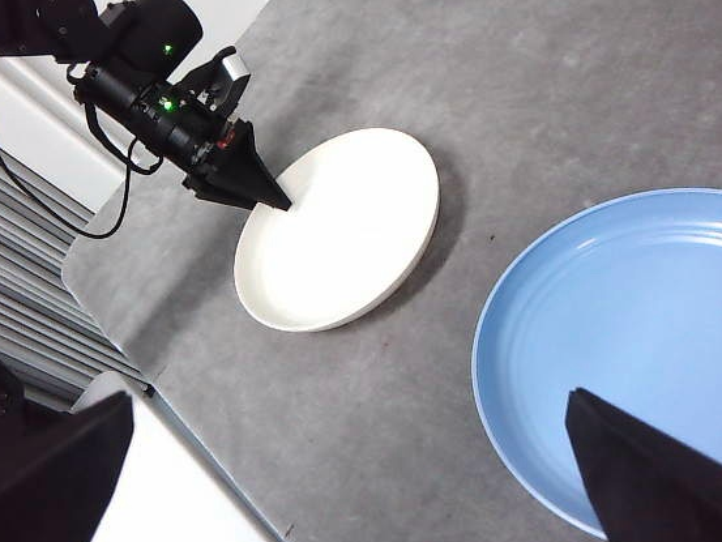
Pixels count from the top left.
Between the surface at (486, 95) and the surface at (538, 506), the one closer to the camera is the surface at (538, 506).
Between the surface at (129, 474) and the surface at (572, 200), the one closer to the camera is the surface at (572, 200).
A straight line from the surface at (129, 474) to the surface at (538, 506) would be 35 centimeters long.
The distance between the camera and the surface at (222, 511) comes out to 43 centimeters.
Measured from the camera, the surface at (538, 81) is 47 centimeters away.
